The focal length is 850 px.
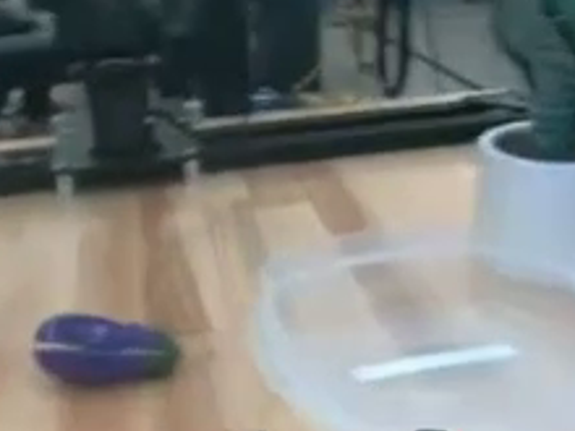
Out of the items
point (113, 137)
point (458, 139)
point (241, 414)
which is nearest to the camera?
point (241, 414)

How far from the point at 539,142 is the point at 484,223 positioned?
0.189 ft

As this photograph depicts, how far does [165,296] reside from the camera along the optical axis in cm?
51.9

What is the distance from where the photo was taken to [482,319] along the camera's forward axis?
0.460m

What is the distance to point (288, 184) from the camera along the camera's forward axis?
708 mm

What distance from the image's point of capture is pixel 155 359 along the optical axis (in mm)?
425

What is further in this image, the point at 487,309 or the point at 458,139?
the point at 458,139

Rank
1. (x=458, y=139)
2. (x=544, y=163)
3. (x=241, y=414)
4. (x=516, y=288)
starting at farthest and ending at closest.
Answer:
(x=458, y=139) > (x=544, y=163) > (x=516, y=288) > (x=241, y=414)

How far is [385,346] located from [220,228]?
0.710 ft

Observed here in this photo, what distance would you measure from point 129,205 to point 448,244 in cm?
29.7

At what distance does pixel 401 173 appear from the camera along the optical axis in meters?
0.715

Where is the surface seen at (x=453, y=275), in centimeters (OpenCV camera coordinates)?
(9.2, 3.4, 47.6)

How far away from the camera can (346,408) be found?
326mm

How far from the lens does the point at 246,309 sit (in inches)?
19.63

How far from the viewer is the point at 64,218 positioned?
658mm

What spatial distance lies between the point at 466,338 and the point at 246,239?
0.668 ft

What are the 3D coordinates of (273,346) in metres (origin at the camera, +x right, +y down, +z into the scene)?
(-0.007, 0.058, 0.369)

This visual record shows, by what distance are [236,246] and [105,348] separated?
18.4cm

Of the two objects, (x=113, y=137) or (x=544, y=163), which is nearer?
(x=544, y=163)

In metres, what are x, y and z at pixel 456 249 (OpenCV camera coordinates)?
(0.093, 0.020, 0.474)

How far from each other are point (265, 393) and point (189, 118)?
17.00 inches

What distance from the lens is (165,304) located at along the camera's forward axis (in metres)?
0.511
